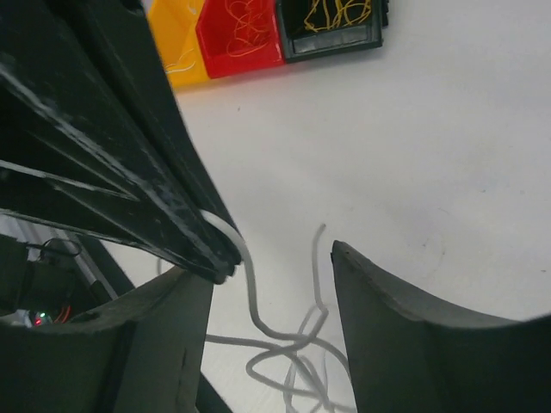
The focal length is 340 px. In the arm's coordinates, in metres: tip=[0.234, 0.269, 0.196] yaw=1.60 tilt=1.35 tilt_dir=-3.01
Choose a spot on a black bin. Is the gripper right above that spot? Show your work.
Black bin: pixel (303, 42)
Where the gripper would land: (273, 250)
Error right in the image ~ -0.025 m, ignoring height (the point only appears right of the landing spot because of the viewpoint)
Error up in the image ~ 0.308 m
Image right, in the arm's axes = (cos(yaw), sin(yaw)) = (cos(1.60), sin(1.60)) = (-0.029, 1.000)
Image up, in the arm's axes = (-sin(yaw), cos(yaw)) = (-1.000, -0.029)
Move = error right * image right + error up * image up = -0.025 * (-0.029, 1.000) + 0.308 * (-1.000, -0.029) = (-0.307, -0.034) m
New position = tip + move = (0.234, 0.269) + (-0.307, -0.034) = (-0.073, 0.235) m
Length of the move = sqrt((-0.307)**2 + (-0.034)**2) = 0.309 m
Lined up (within 0.02 m)? 0.309 >= 0.02, so no
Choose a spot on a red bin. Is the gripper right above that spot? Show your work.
Red bin: pixel (238, 34)
Where the gripper would land: (273, 250)
Error right in the image ~ -0.117 m
Error up in the image ~ 0.370 m
Image right, in the arm's axes = (cos(yaw), sin(yaw)) = (cos(1.60), sin(1.60)) = (-0.029, 1.000)
Image up, in the arm's axes = (-sin(yaw), cos(yaw)) = (-1.000, -0.029)
Move = error right * image right + error up * image up = -0.117 * (-0.029, 1.000) + 0.370 * (-1.000, -0.029) = (-0.367, -0.128) m
New position = tip + move = (0.234, 0.269) + (-0.367, -0.128) = (-0.133, 0.141) m
Length of the move = sqrt((-0.367)**2 + (-0.128)**2) = 0.389 m
Lined up (within 0.02 m)? 0.389 >= 0.02, so no
